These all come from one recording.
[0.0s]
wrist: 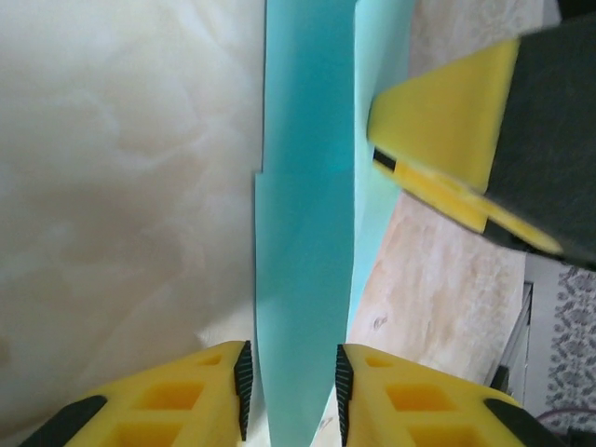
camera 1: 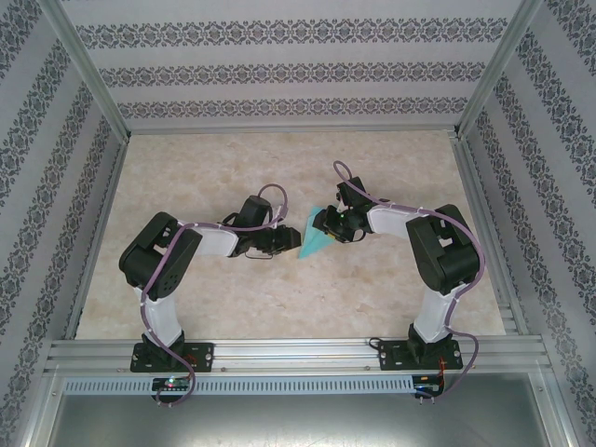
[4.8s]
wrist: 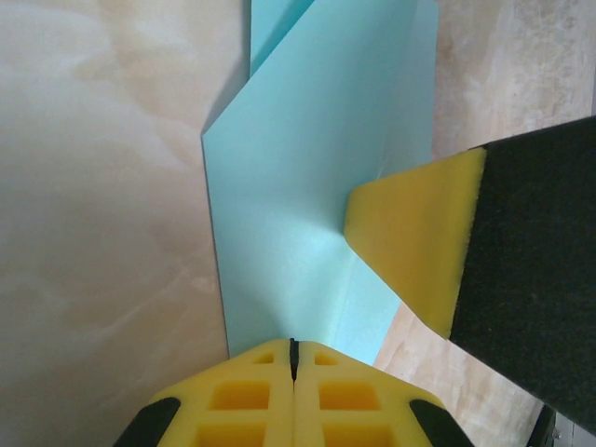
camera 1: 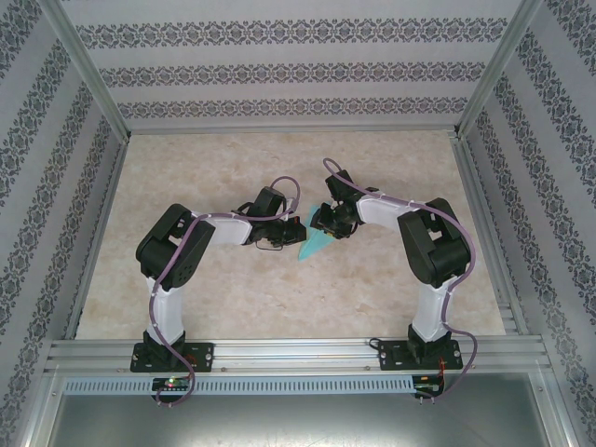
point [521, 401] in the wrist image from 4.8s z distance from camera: 324 mm
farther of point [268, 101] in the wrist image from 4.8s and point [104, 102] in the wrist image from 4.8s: point [268, 101] in the wrist image from 4.8s
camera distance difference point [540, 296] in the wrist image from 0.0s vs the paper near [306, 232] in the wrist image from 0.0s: 492 mm
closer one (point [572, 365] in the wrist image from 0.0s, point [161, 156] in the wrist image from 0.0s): point [161, 156] in the wrist image from 0.0s
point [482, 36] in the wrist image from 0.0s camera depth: 261 mm
